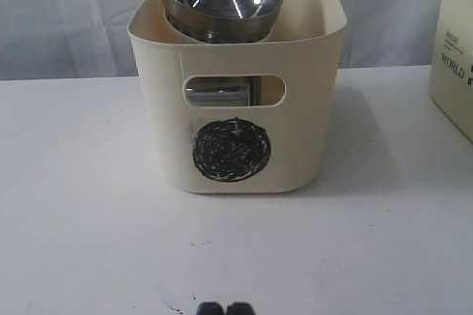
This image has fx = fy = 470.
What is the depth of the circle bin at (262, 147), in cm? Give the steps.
Real size ≈ 15.7 cm
Edge pixels: (144, 96), (332, 96)
Apparent size = 332 - 144 = 188 px
Depth = focal length * real size / apparent size = 470 * 15.7 / 188 = 39.2 cm
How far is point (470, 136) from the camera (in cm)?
49.4
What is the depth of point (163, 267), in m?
0.366
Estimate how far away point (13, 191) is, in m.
0.464
